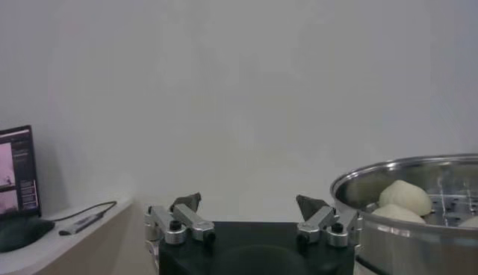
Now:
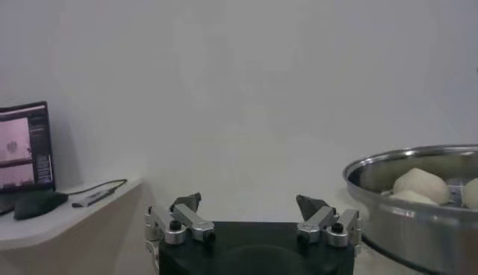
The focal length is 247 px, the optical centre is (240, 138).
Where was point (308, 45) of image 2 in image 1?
[292, 62]
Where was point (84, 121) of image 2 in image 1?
[71, 143]
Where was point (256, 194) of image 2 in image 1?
[247, 210]
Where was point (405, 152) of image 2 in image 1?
[387, 165]
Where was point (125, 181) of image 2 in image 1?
[115, 203]
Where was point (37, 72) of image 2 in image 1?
[21, 95]
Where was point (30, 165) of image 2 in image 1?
[13, 191]
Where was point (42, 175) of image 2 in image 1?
[27, 202]
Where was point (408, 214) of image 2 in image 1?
[392, 230]
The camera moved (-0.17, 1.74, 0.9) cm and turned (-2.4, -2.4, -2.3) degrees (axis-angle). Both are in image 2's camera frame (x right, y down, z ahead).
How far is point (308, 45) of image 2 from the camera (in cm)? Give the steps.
Same point in image 1: (292, 62)
Lens distortion: small
Corrected for the turn = (292, 62) rotated by (2.4, 2.4, 2.3) degrees = (307, 52)
Shift in y = 52 - 45 = 7 px, too small to triangulate
Depth ≈ 62.2 cm
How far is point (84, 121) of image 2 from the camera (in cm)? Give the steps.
Same point in image 1: (71, 143)
Lens distortion: small
Corrected for the turn = (71, 143) rotated by (2.4, 2.4, 2.3) degrees = (86, 126)
Shift in y = 126 - 121 = 5 px, too small to triangulate
Depth ≈ 70.8 cm
